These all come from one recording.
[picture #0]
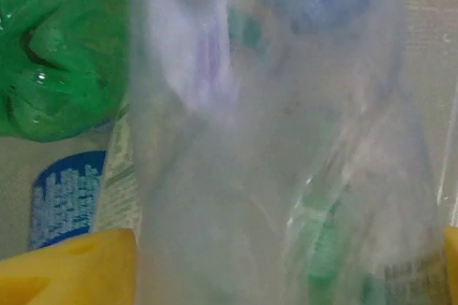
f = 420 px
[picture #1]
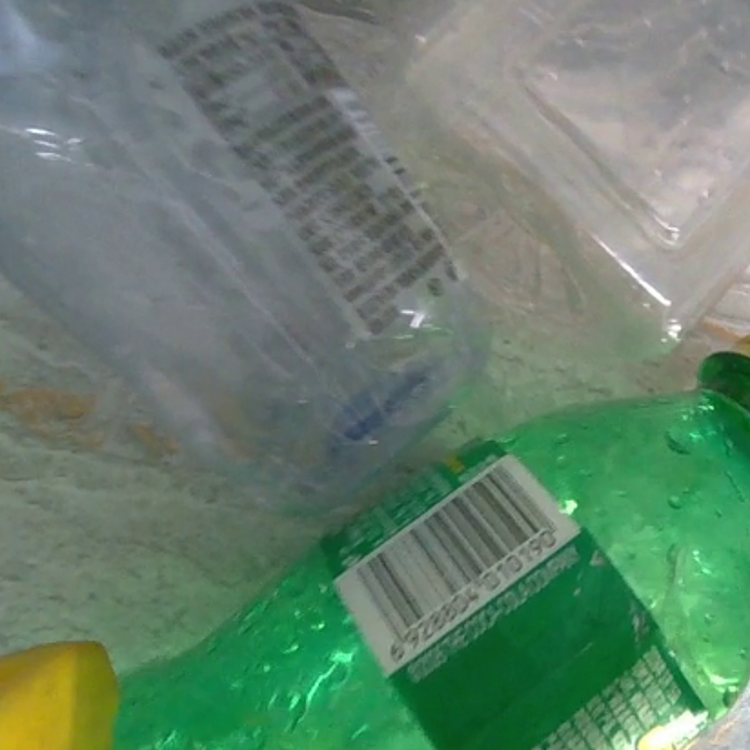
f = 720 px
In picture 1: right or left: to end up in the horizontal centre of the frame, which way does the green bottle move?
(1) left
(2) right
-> 1
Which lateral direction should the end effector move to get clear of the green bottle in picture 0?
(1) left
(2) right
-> 2
